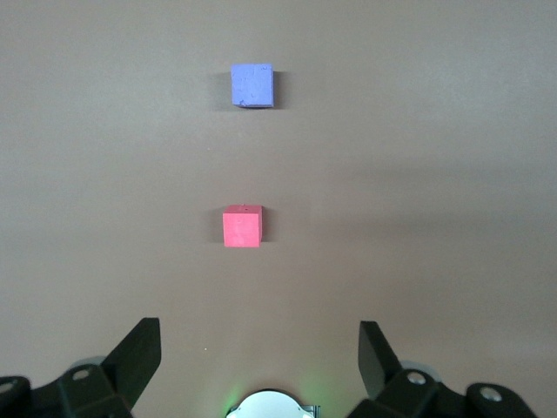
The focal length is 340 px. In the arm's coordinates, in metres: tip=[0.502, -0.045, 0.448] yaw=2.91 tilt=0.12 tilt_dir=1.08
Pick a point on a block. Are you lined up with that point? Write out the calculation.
Block: at (252, 78)
Spot straight below the gripper: (283, 196)
Gap right in the picture ≈ -0.040 m
Gap up in the picture ≈ 0.192 m
Picture right, in the arm's axes = (cos(yaw), sin(yaw)) = (cos(2.91), sin(2.91)) = (-0.973, 0.230)
Picture up, in the arm's axes = (-sin(yaw), cos(yaw)) = (-0.230, -0.973)
Move = gap right × picture right + gap up × picture up = -0.040 × (-0.973, 0.230) + 0.192 × (-0.230, -0.973) = (-0.005, -0.196) m
Target = tip + move = (0.502, -0.045) + (-0.005, -0.196) = (0.497, -0.241) m
Distance to move = √((-0.005)² + (-0.196)²) = 0.196 m
Lined up (within 0.02 m)? 0.196 ≥ 0.02, so no
